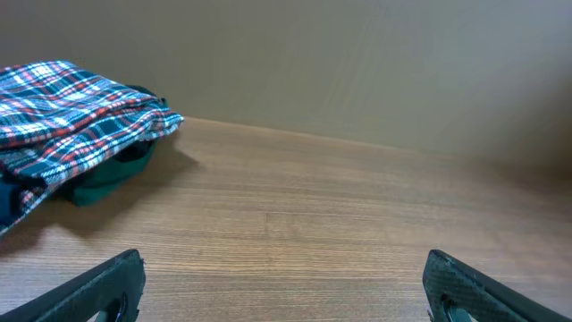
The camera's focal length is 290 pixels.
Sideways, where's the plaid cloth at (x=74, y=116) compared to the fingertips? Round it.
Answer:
Roughly 24 centimetres to the left.
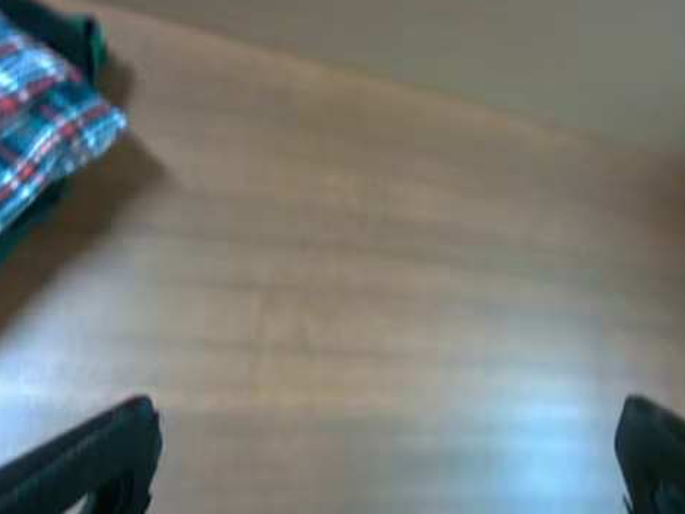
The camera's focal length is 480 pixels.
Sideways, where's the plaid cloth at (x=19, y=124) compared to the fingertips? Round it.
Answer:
Roughly 26 centimetres to the left.
